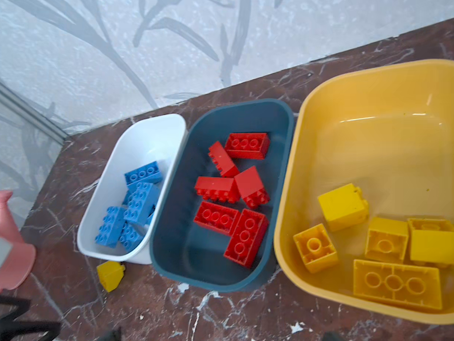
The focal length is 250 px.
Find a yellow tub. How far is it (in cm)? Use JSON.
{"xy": [395, 130], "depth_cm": 30.7}
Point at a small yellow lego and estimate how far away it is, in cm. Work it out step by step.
Location: (316, 248)
Opposite edges: (301, 256), (331, 242)
Size in pixels = √((331 - 301)² + (256 - 242)²) = 33 px
True size ≈ 3.4 cm
Depth = focal length × true size / size in pixels = 250 × 3.4 / 33 = 25.8 cm
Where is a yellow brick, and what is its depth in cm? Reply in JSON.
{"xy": [387, 233], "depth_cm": 23.9}
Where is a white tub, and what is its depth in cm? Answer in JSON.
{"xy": [151, 140], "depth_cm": 49.7}
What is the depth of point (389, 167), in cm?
29.2
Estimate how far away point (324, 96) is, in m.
0.316
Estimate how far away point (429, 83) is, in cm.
27.2
